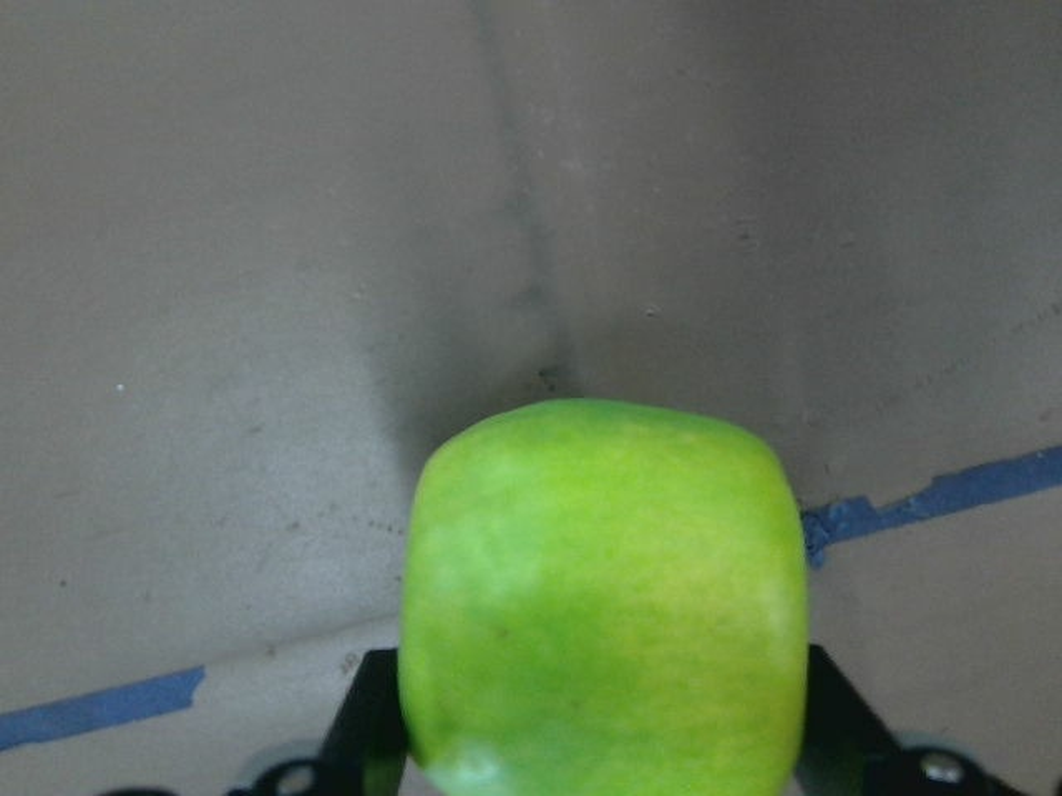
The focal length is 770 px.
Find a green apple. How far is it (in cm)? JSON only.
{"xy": [606, 596], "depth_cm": 11.4}
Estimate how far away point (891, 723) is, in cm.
19.6
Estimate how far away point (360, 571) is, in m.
0.184
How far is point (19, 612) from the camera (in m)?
0.184
